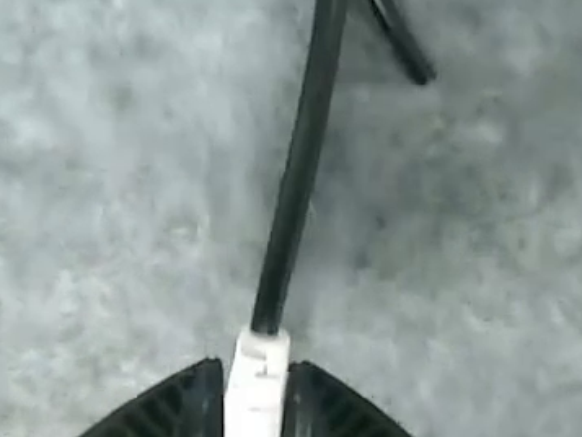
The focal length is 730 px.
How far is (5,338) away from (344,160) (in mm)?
76

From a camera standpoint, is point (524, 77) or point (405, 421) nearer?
point (524, 77)

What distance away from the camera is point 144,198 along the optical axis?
5.36 inches

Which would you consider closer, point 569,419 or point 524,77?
point 524,77

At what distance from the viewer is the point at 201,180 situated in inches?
5.31

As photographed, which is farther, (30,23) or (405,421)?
(405,421)

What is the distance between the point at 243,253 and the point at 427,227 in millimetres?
35

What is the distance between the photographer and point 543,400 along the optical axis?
0.484ft

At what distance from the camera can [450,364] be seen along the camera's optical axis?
14.6cm

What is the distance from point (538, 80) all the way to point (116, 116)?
0.241 ft

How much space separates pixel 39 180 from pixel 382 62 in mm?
65

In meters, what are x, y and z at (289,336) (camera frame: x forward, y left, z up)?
(0.144, 0.000, -0.023)

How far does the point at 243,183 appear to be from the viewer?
0.442 ft

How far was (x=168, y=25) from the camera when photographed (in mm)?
127

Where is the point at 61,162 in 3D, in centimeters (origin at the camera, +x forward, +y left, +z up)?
(13.5, 4.2, 1.0)

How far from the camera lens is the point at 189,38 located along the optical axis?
12.7 centimetres

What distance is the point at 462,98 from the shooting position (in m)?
0.13

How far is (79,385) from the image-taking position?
0.15 meters

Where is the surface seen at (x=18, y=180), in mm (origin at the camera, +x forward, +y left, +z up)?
(136, 50, 7)

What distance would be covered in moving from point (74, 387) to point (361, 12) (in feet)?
0.30
